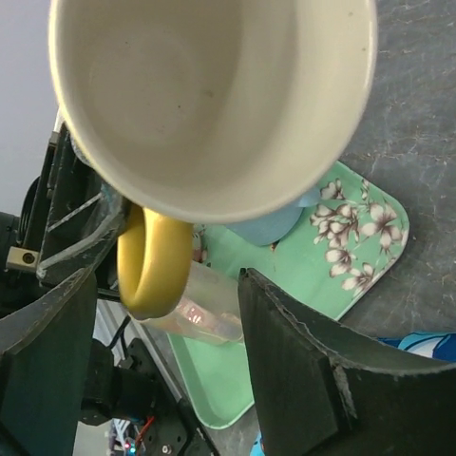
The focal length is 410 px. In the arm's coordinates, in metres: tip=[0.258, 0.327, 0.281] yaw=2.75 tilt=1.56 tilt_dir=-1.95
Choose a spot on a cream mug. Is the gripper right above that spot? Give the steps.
Cream mug: at (213, 89)
Where the gripper would land: (166, 275)
Error right in the image ≈ 0.052 m
Error up in the image ≈ 0.031 m
Image right, in the arm's axes = (cos(yaw), sin(yaw)) = (cos(2.75), sin(2.75)) = (-0.924, 0.382)
Image up, in the arm's axes = (-sin(yaw), cos(yaw)) = (-0.382, -0.924)
Move = error right × image right + error up × image up = 0.052 × (-0.924, 0.382) + 0.031 × (-0.382, -0.924) = (-0.060, -0.009) m
Target = tip + move = (0.258, 0.327) + (-0.060, -0.009) = (0.198, 0.318) m
Length of the move = √((-0.060)² + (-0.009)²) = 0.061 m
Lined up (within 0.02 m)? 0.061 ≥ 0.02, so no
